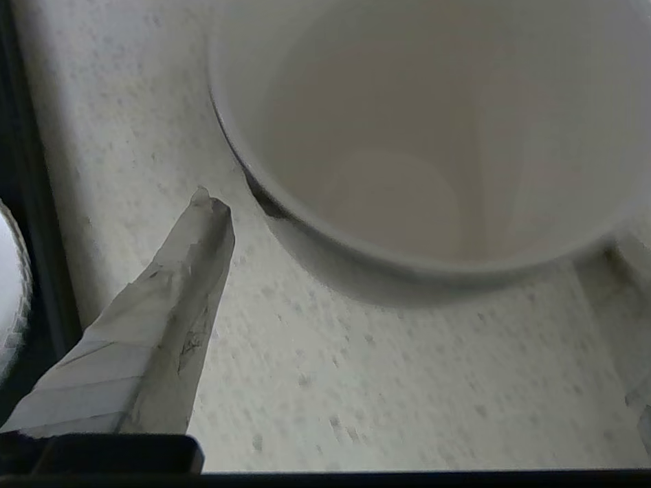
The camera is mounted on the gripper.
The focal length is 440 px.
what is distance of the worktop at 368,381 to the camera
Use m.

roughly 0.154 m

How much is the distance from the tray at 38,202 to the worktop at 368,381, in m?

roughly 0.137 m

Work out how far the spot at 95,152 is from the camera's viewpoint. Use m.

roughly 0.180 m

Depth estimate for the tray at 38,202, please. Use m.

roughly 0.171 m

